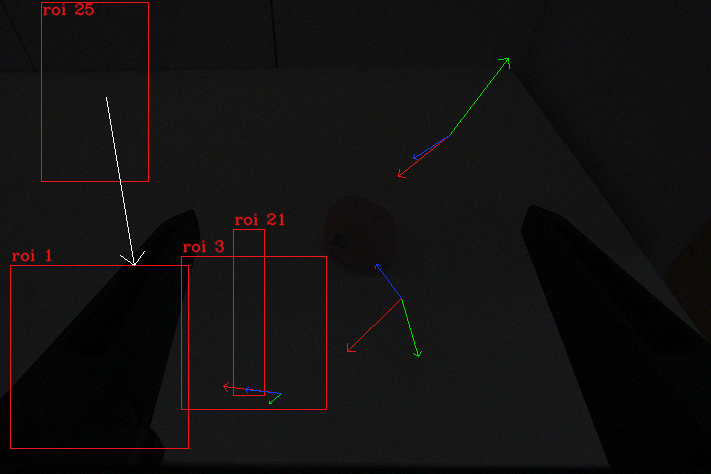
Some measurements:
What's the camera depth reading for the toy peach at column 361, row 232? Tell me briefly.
Roughly 12.4 inches.
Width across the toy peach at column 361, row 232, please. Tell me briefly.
2.3 inches
